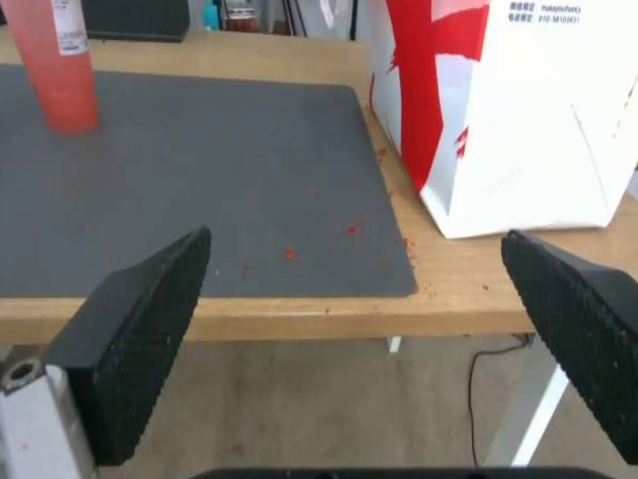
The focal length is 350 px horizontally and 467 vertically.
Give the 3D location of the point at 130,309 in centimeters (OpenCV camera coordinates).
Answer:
(-4.2, 1.2, 7.9)

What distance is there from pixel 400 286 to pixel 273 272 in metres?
0.109

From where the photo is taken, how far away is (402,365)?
126.5cm

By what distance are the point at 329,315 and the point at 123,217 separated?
0.210 m

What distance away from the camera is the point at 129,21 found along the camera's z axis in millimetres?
686

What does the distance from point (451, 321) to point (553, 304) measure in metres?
0.205

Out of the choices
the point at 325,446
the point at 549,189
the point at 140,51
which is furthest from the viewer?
the point at 325,446

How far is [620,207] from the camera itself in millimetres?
421

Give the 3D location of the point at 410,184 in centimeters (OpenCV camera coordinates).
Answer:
(11.0, -4.9, 41.8)

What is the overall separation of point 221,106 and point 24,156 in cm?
23.9

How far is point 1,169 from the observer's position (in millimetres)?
369

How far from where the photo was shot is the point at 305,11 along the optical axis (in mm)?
3157

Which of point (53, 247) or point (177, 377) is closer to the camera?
point (53, 247)

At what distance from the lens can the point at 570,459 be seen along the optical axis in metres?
1.040

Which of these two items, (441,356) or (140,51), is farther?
(441,356)

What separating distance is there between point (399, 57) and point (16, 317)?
361 millimetres

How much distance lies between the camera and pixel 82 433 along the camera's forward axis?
2.64 inches

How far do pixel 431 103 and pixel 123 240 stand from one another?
0.297 metres

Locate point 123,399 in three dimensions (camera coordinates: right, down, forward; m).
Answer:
(-0.041, 0.025, 0.074)

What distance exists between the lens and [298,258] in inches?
12.41

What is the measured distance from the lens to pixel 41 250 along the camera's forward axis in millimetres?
296

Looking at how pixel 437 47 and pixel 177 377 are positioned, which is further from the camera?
pixel 177 377

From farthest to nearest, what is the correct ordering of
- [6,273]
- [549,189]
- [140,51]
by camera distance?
[140,51] > [549,189] > [6,273]
